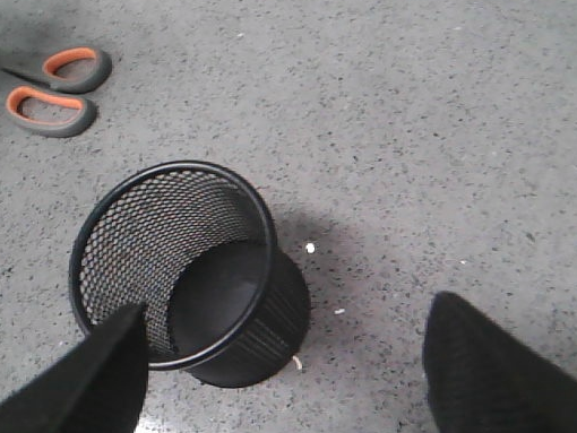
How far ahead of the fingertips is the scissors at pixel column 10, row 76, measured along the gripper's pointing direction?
approx. 337mm
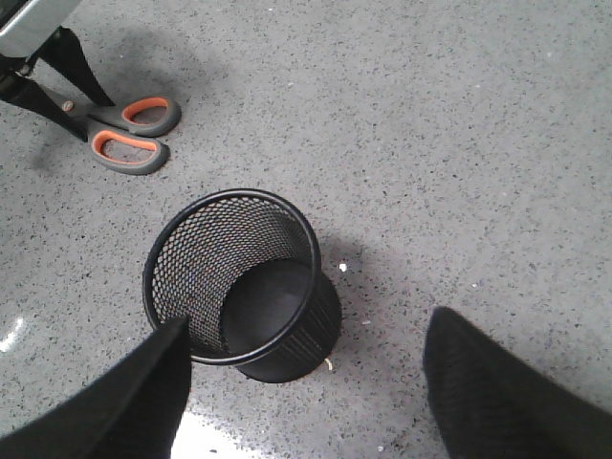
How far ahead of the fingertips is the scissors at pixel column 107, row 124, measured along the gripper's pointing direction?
approx. 320mm
